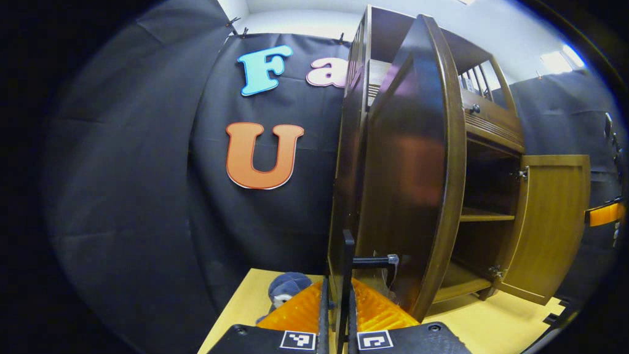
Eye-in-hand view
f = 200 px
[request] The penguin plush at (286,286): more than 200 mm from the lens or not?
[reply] yes
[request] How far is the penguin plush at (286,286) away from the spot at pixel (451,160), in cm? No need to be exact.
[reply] 34 cm
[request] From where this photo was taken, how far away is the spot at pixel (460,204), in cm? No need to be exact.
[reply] 9 cm
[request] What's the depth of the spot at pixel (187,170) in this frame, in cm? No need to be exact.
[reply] 70 cm
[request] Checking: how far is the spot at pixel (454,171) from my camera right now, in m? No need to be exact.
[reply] 0.09 m
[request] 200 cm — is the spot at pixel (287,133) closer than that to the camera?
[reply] yes
